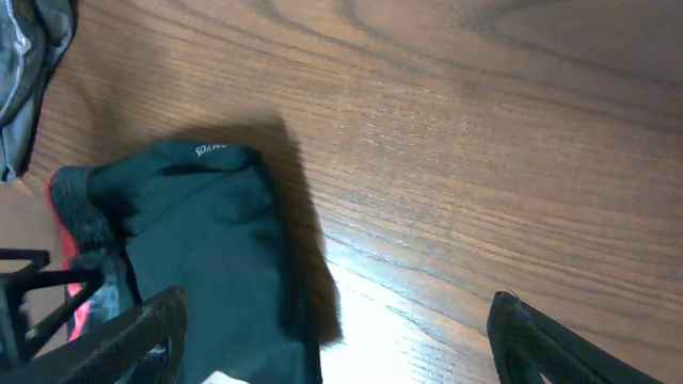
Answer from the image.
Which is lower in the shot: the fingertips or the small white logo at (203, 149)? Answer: the fingertips
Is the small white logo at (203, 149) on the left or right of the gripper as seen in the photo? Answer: left
